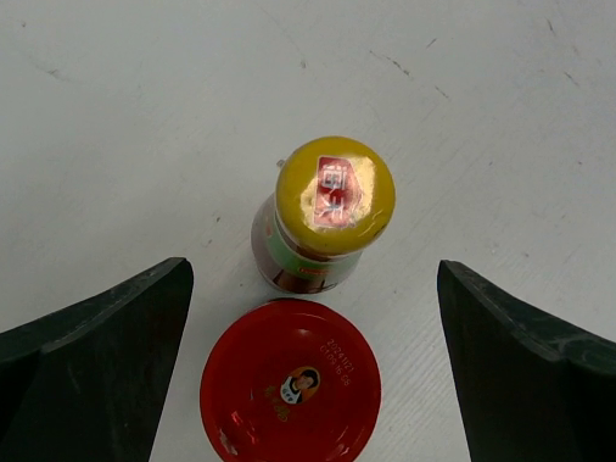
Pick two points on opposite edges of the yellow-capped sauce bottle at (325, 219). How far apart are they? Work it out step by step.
Real size ≈ 2.9 cm
Endpoints: (278, 183), (363, 248)
Size in pixels = √((363 - 278)² + (248 - 183)²) = 107 px
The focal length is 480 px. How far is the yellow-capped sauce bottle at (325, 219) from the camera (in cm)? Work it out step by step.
Distance from the camera = focal length × real size / size in pixels = 480 × 2.9 / 107 = 13.0 cm
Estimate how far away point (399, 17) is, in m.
0.350
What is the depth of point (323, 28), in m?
0.342
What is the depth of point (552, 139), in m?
0.349
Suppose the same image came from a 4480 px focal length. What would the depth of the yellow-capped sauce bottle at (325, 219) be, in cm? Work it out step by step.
Distance from the camera = focal length × real size / size in pixels = 4480 × 2.9 / 107 = 121.4 cm
